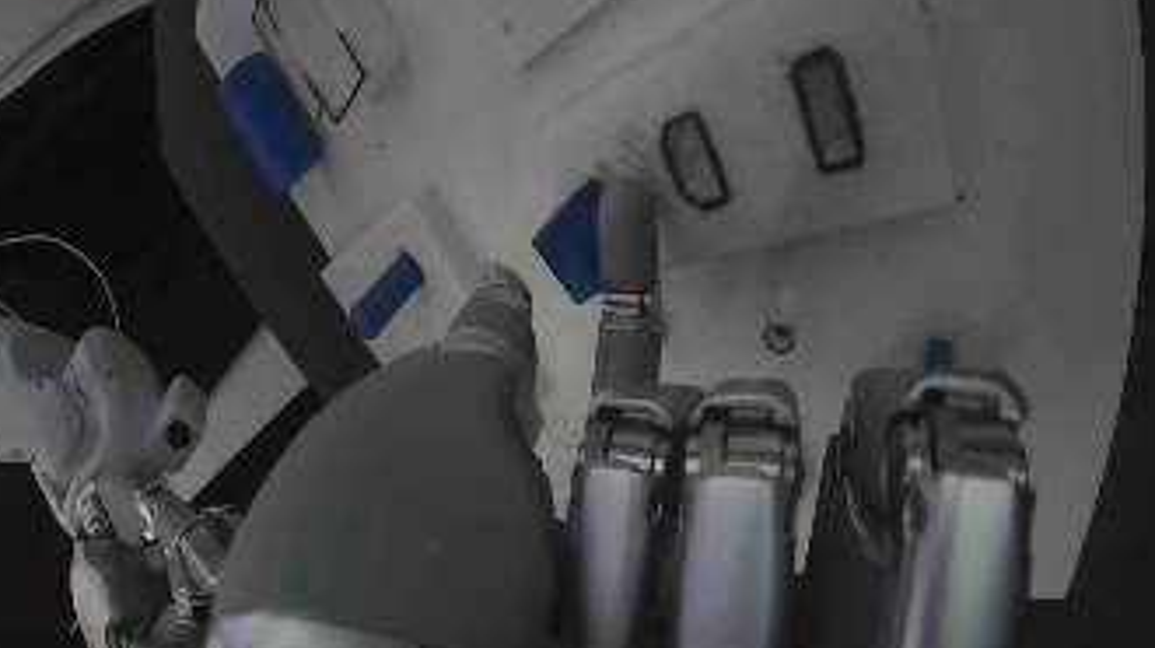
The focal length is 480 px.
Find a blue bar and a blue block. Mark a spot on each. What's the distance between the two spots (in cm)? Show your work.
Blue bar: pixel (400, 281), depth ~ 21.0 cm
Blue block: pixel (253, 92), depth ~ 19.8 cm
Gap across the image ~ 10.8 cm
Depth gap = 21.0 - 19.8 = 1.2 cm
Distance = sqrt(gap across the image**2 + depth gap**2) = sqrt(10.8**2 + 1.2**2) = 10.9 cm
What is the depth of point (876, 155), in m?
0.086
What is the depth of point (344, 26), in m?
0.144
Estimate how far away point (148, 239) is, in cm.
112.0
